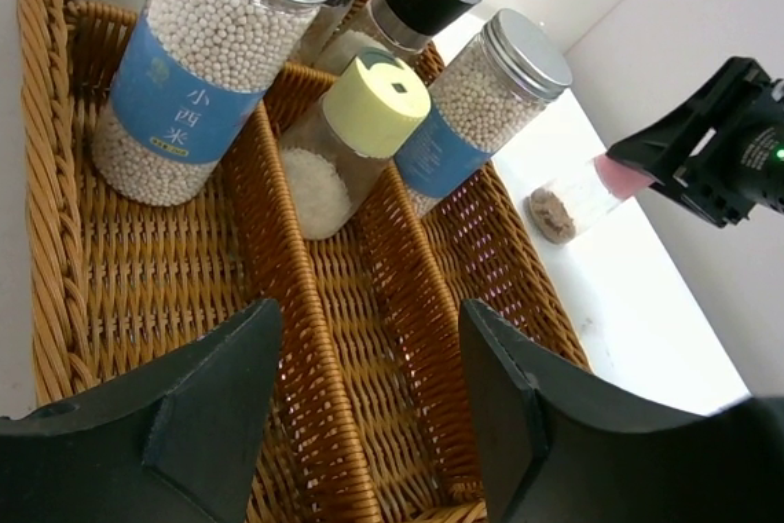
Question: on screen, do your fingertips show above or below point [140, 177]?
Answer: below

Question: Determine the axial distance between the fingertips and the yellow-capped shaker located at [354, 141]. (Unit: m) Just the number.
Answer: 0.132

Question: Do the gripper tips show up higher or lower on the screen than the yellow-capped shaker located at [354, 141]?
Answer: lower

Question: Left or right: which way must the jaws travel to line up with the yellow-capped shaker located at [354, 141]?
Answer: left

